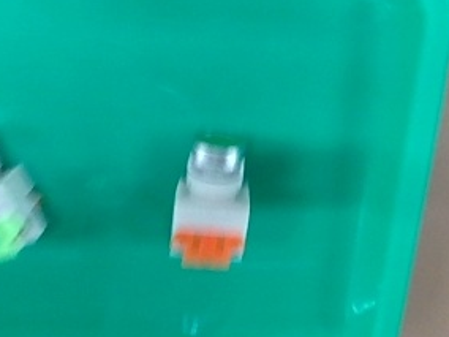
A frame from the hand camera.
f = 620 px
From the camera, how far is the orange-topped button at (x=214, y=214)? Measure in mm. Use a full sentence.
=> Measured from the camera, the orange-topped button at (x=214, y=214) is 297 millimetres away.
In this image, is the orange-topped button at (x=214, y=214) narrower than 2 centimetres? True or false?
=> false
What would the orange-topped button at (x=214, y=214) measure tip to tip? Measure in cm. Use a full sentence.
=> Measured along its longest side, the orange-topped button at (x=214, y=214) is about 6.4 centimetres.
